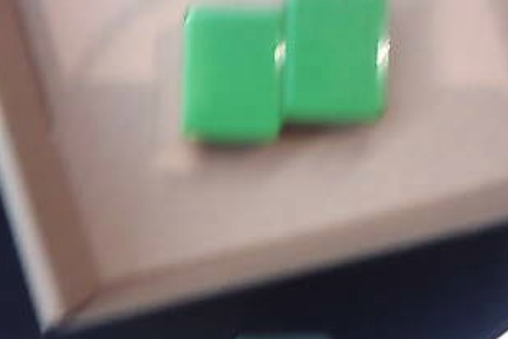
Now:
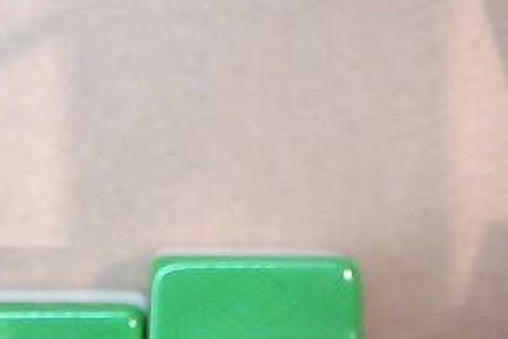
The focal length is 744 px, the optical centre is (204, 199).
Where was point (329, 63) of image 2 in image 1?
out of view
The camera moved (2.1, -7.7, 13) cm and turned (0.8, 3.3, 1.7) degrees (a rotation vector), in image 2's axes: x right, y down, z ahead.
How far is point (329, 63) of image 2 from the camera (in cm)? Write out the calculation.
Match in image 1: out of view, so can't triangulate
Depth ≈ 13.3 cm
